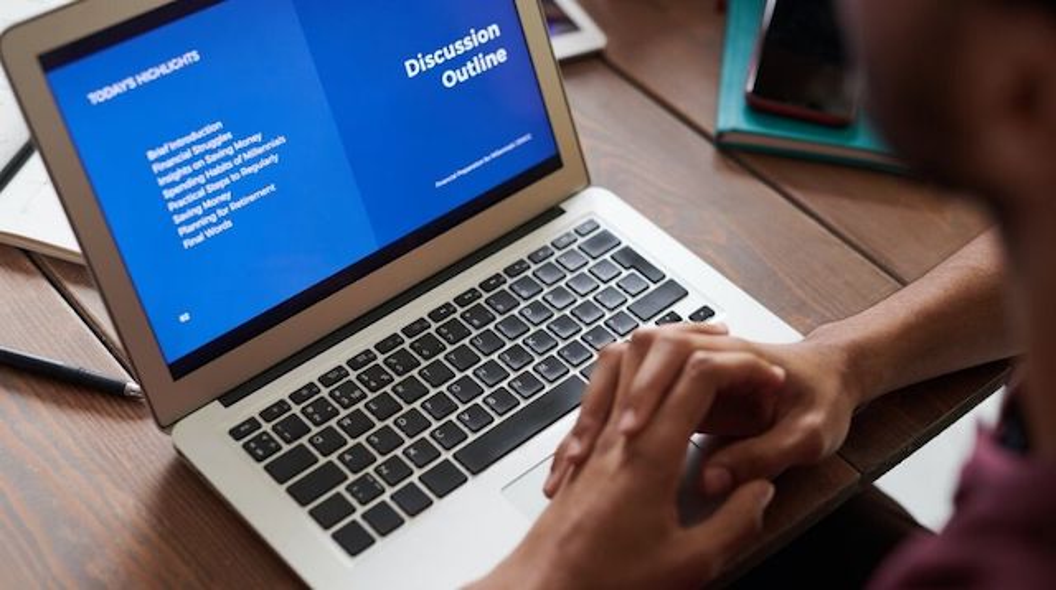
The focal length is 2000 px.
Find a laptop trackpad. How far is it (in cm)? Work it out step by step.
Location: (538, 500)
Edges: (502, 490), (713, 501)
Size in pixels = √((713 - 502)² + (501 - 490)²) = 211 px
Actual size ≈ 11.9 cm
Depth = focal length × actual size / size in pixels = 2000 × 11.9 / 211 = 112.8 cm
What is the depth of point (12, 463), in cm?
116.4
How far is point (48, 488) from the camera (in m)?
1.154
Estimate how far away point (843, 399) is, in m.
1.153
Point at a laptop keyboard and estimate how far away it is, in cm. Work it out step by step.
Location: (457, 384)
Edges: (286, 490), (652, 266)
Size in pixels = √((652 - 286)² + (490 - 266)²) = 429 px
Actual size ≈ 25.3 cm
Depth = focal length × actual size / size in pixels = 2000 × 25.3 / 429 = 117.9 cm
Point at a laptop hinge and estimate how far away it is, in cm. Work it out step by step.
Location: (383, 310)
Edges: (221, 402), (558, 208)
Size in pixels = √((558 - 221)² + (402 - 208)²) = 389 px
Actual size ≈ 23.3 cm
Depth = focal length × actual size / size in pixels = 2000 × 23.3 / 389 = 119.8 cm
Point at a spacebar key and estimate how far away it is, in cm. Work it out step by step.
Location: (522, 426)
Edges: (462, 465), (584, 383)
Size in pixels = √((584 - 462)² + (465 - 383)²) = 147 px
Actual size ≈ 8.6 cm
Depth = focal length × actual size / size in pixels = 2000 × 8.6 / 147 = 117.0 cm
